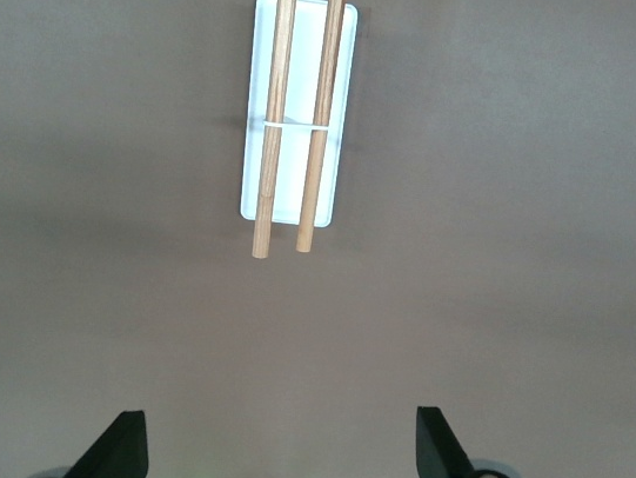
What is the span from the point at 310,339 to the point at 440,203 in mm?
234

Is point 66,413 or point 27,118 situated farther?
point 66,413

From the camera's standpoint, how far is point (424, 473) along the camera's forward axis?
13.7 cm

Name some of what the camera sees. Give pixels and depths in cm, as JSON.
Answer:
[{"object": "rack", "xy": [294, 111], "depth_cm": 48.7}]

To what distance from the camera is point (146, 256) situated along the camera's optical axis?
53.9 cm

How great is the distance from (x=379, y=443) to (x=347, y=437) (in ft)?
0.15

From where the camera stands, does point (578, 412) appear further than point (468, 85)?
Yes

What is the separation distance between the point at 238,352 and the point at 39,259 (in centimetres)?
26.3

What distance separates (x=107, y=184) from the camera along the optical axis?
512 mm

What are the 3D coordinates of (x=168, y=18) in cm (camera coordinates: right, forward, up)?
(-15.4, 46.7, 22.7)

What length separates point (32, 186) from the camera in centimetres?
50.8

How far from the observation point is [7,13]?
0.46 meters

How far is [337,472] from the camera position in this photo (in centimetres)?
64.8

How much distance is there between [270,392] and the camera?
23.73 inches

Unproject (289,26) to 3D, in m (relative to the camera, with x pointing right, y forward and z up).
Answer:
(-0.022, 0.354, 0.165)

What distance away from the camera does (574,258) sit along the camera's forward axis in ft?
1.87

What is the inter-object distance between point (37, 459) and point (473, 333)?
61.7cm
